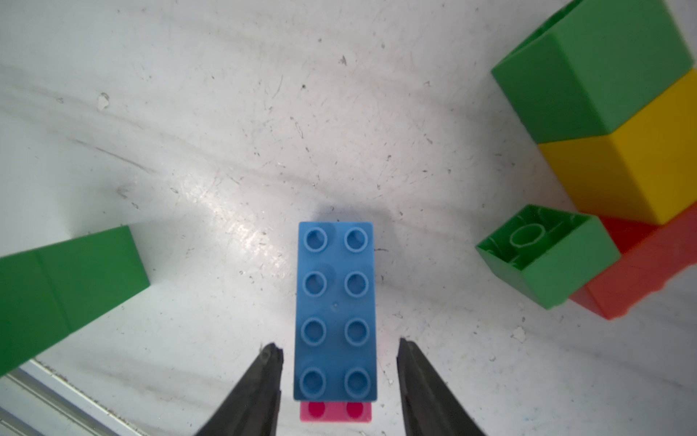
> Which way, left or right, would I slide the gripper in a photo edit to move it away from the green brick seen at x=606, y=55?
left
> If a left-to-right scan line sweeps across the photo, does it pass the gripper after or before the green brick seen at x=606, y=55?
before
